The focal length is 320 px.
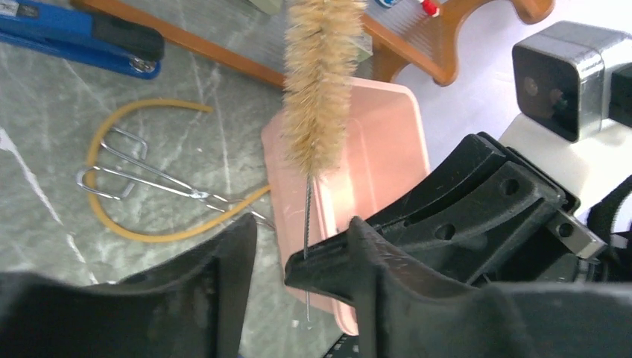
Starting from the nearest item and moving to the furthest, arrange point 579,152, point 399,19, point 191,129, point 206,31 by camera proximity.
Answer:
1. point 579,152
2. point 191,129
3. point 206,31
4. point 399,19

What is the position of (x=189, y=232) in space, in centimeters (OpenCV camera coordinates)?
(-14.8, 6.0, 37.8)

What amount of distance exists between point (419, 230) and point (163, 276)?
0.380ft

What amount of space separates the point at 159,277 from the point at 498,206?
0.13m

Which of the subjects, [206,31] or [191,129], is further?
[206,31]

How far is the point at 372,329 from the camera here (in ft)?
0.27

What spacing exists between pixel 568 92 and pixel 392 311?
0.13m

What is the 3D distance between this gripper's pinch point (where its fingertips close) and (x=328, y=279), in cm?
3.5

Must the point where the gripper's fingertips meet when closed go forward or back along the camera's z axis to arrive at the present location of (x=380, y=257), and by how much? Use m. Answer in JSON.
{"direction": "back", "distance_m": 0.057}

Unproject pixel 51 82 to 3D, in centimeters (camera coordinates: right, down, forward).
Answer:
(-26.5, -9.9, 31.9)

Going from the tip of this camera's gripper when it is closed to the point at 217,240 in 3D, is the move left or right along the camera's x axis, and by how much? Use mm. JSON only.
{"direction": "left", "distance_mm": 26}

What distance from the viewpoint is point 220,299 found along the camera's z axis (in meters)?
0.09

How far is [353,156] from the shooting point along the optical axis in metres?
0.56

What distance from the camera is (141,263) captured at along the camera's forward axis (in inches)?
13.65

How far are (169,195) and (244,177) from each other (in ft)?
0.33

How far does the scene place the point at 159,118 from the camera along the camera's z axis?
380 millimetres

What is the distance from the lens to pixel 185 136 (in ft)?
1.30

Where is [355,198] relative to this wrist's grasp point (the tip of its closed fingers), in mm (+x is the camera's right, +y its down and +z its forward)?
(76, 13, 415)

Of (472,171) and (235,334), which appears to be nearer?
(235,334)

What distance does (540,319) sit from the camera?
0.105 feet

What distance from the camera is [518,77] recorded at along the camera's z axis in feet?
0.51

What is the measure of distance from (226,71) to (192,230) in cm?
22.2

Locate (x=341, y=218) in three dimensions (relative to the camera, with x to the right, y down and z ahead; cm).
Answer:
(4.4, 6.3, 53.9)

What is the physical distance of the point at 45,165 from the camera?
0.31 metres

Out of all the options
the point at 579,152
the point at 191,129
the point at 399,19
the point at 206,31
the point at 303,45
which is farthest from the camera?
the point at 399,19

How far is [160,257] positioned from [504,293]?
387 mm

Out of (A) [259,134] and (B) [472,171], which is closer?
(B) [472,171]
